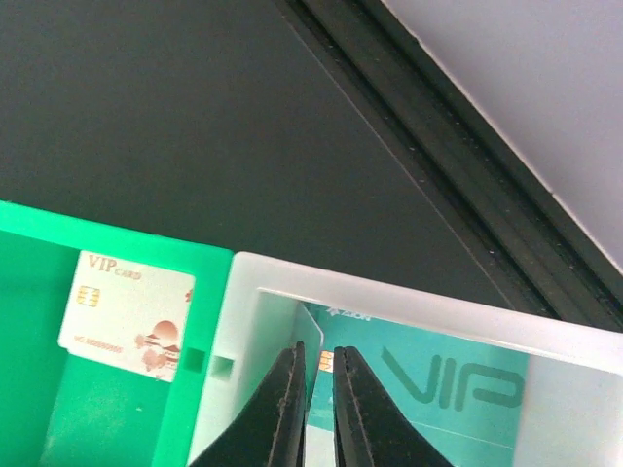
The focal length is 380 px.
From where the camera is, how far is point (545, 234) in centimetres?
20.7

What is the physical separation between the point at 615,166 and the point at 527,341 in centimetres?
14.4

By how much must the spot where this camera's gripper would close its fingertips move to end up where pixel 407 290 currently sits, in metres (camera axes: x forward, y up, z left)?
(0.012, 0.018, -0.025)

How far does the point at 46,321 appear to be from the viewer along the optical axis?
0.185m

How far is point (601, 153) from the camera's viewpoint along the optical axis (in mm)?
190

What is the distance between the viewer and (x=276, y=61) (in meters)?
0.213

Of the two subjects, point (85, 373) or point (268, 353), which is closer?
point (268, 353)

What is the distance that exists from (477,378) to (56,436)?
213mm

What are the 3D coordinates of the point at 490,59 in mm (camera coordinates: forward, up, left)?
(205, 95, -99)

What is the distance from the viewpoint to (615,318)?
19.3 centimetres

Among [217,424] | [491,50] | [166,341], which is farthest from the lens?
[491,50]

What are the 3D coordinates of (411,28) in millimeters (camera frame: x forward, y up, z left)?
(225, 123, -62)

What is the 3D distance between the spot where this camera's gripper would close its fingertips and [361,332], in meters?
0.071

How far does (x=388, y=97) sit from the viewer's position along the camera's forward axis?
207 mm

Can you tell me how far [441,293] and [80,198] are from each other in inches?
8.11

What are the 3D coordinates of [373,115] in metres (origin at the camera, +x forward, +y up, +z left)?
(0.204, 0.064, -0.035)

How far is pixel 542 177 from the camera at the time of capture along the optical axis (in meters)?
0.213

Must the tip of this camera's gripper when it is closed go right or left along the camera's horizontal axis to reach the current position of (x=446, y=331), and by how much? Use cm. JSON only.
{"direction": "right", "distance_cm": 3.5}

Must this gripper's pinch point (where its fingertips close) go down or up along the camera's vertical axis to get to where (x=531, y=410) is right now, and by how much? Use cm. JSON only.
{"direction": "down", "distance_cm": 3.2}

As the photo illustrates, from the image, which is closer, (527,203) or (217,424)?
(217,424)

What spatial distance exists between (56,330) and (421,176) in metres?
0.207

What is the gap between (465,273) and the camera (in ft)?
0.581

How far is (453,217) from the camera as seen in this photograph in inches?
7.89

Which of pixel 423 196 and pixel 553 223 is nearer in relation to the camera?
pixel 423 196

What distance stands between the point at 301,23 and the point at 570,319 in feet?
0.697

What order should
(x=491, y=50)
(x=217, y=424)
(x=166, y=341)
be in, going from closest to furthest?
(x=217, y=424)
(x=166, y=341)
(x=491, y=50)

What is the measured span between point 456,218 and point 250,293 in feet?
0.431
